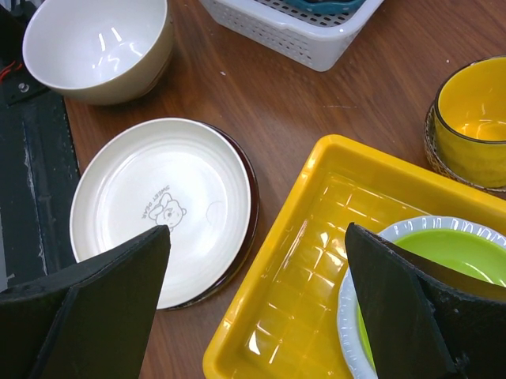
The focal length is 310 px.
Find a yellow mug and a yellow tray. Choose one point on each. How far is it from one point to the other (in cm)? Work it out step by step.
Yellow mug: at (470, 104), depth ≈ 29.0 cm
Yellow tray: at (277, 332), depth ≈ 30.8 cm
Difference across the image ≈ 28.6 cm
Depth difference = 30.8 − 29.0 = 1.8 cm
Straight-line distance = √(difference across the image² + depth difference²) = √(28.6² + 1.8²) = 28.7 cm
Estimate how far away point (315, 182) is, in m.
0.313
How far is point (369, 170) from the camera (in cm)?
30.6
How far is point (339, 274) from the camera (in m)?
0.316
